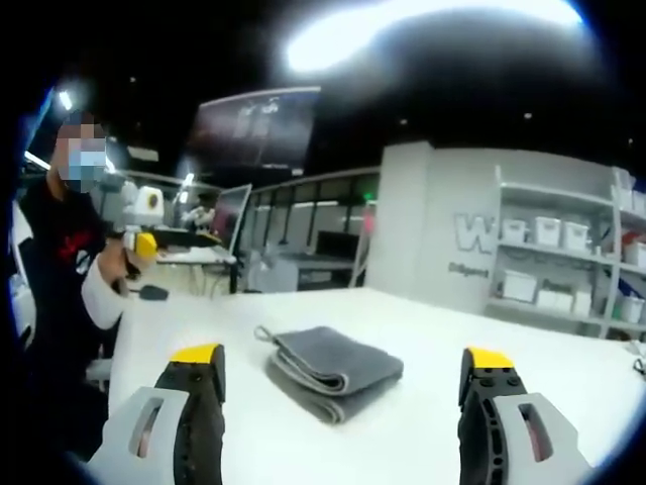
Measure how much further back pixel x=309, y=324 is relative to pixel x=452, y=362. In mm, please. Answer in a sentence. Pixel x=309, y=324 sits 165 millimeters further back.
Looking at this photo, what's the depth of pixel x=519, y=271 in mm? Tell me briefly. Depth: 1808 millimeters.
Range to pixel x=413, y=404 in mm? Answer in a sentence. The camera is 257 millimeters from pixel x=413, y=404.
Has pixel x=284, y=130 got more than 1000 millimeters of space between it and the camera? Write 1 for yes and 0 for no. 0
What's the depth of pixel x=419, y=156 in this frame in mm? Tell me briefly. Estimated at 2700 millimeters.
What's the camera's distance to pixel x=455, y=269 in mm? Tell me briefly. 2389 millimeters from the camera.
